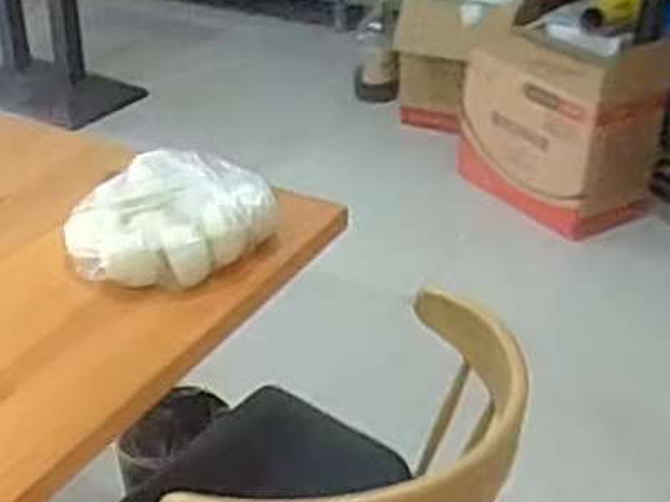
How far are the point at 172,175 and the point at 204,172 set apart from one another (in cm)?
5.1

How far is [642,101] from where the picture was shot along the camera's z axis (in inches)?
109.14

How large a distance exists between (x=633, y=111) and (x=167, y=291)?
5.893ft

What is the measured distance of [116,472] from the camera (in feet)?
6.007

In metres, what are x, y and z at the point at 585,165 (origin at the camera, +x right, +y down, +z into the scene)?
(0.623, -0.213, 2.774)

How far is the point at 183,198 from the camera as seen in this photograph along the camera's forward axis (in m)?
1.356

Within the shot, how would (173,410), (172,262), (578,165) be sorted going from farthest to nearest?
1. (578,165)
2. (173,410)
3. (172,262)

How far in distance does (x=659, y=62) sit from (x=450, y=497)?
6.260ft

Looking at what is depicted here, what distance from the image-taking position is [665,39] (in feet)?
9.053

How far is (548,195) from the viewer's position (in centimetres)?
291.9

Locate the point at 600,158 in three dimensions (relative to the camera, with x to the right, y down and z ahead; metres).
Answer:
(0.664, -0.230, 2.793)

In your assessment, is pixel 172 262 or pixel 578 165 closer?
pixel 172 262

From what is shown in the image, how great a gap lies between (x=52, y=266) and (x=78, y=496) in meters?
0.587

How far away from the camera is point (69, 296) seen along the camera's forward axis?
4.270 ft

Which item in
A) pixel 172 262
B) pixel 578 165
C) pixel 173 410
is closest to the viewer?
pixel 172 262

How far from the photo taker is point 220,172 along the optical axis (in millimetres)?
1390

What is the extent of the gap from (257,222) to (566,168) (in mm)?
1635

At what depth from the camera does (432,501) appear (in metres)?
1.089

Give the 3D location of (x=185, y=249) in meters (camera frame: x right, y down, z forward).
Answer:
(-0.191, -0.002, 1.310)

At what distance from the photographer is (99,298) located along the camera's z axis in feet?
4.233

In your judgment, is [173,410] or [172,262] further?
[173,410]

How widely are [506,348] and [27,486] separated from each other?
0.586 meters
